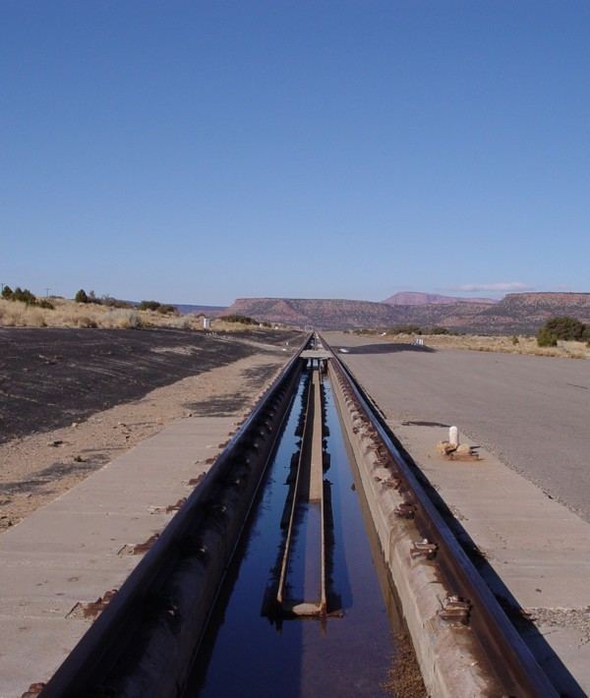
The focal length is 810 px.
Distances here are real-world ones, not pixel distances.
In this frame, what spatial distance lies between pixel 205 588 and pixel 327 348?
4476cm

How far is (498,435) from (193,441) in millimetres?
5016

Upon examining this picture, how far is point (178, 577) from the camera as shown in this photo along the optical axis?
4.95 meters

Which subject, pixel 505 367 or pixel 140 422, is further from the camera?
pixel 505 367

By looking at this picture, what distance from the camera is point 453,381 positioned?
25.5 metres

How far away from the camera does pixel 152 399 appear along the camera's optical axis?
17.2m

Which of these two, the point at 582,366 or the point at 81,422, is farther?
the point at 582,366

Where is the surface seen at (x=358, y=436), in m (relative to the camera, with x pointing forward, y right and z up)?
(11.84, 0.92, -1.27)

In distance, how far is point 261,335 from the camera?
236ft

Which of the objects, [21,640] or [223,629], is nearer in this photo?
[21,640]

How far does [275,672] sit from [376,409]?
11.6 meters

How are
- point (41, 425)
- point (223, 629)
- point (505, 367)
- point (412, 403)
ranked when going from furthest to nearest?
1. point (505, 367)
2. point (412, 403)
3. point (41, 425)
4. point (223, 629)

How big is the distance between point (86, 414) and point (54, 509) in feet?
24.4

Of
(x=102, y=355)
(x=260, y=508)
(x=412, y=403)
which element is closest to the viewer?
(x=260, y=508)

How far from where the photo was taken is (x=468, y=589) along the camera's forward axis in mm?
4512

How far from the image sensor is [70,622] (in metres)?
4.42

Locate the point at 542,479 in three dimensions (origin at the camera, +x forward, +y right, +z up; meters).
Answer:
(9.11, 2.77, -1.46)

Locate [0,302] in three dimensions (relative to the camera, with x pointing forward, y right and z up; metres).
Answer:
(47.28, -17.13, 2.72)

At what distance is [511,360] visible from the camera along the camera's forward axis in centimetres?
4269

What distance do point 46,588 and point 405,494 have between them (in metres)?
3.35

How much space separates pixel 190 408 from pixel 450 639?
12.1 meters

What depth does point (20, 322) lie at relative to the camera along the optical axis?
38.4 metres

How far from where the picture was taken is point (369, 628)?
525 centimetres
